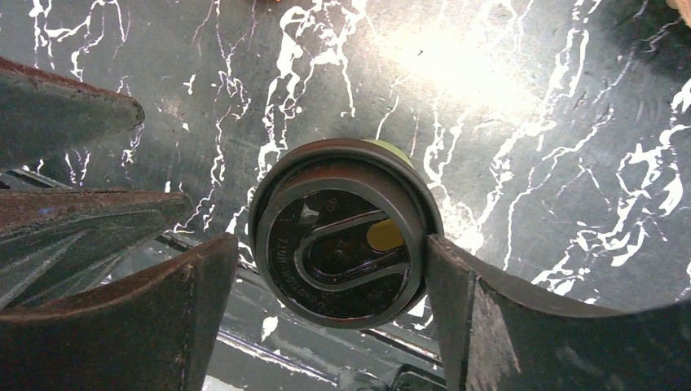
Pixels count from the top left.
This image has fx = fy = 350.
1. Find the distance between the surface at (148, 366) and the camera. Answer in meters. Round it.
The surface at (148, 366) sits about 0.08 meters away.
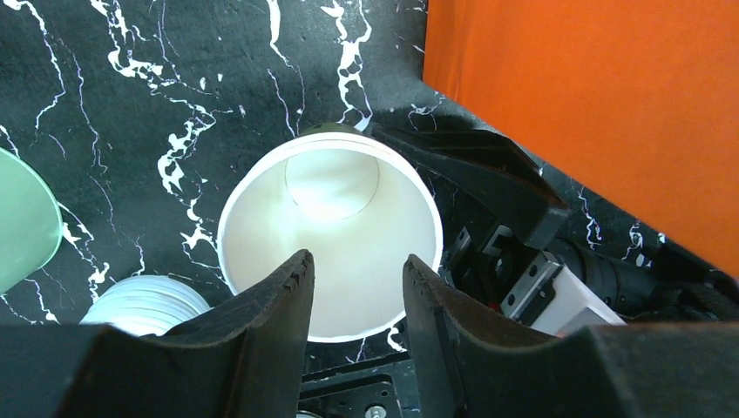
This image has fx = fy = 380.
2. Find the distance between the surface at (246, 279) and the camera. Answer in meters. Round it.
The surface at (246, 279) sits about 0.17 meters away.
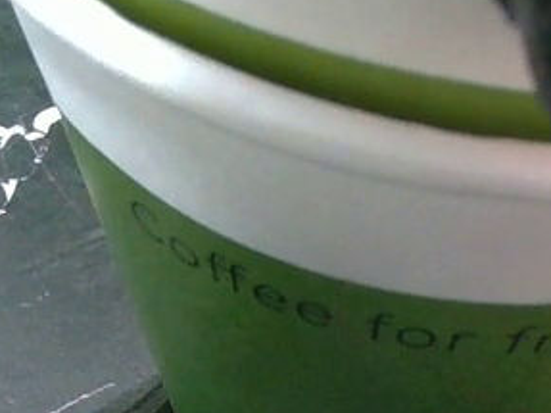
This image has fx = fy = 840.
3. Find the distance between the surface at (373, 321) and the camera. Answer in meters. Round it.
The surface at (373, 321) sits about 0.06 meters away.
